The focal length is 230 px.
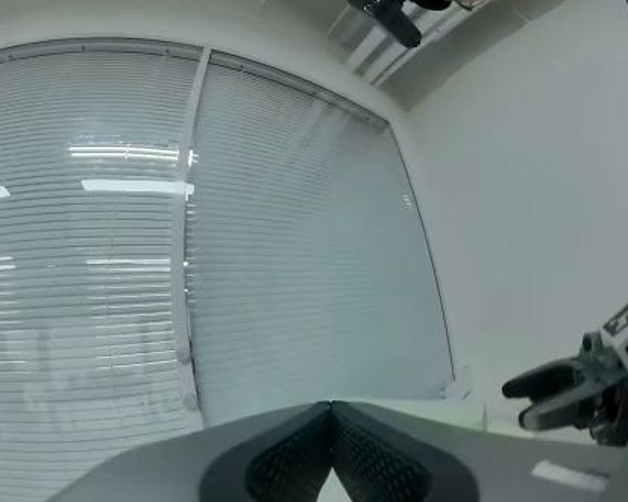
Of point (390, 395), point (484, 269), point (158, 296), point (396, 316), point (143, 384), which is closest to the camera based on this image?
point (143, 384)

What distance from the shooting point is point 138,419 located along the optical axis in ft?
1.117

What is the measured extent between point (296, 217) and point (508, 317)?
1032 millimetres

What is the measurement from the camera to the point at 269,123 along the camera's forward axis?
0.863m

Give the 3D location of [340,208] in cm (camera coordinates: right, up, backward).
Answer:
(9.9, 16.4, -87.6)

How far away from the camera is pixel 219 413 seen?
0.429 m

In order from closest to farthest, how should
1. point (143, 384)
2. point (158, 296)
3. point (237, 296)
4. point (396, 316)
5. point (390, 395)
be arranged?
point (143, 384) < point (158, 296) < point (237, 296) < point (390, 395) < point (396, 316)

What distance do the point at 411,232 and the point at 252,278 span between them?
2.680 ft

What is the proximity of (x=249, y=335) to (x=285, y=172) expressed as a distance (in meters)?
0.560

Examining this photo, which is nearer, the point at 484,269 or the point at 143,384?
the point at 143,384

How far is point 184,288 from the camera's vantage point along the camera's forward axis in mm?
501

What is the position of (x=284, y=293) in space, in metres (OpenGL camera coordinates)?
(-0.084, -0.118, -0.633)

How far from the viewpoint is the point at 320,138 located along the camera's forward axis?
3.223ft

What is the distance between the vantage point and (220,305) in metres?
0.539

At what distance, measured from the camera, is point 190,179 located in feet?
2.038

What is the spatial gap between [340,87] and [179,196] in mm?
1180

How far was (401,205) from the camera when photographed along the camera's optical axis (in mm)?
1111

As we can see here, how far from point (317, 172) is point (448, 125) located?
3.680 feet

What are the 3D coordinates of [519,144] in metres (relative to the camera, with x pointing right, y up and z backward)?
(1.087, 0.642, -0.949)

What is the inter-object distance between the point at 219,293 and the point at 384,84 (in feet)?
6.302

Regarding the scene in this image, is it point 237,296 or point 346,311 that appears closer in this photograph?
point 237,296

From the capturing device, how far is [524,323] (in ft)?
2.449

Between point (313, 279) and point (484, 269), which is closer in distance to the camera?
point (313, 279)
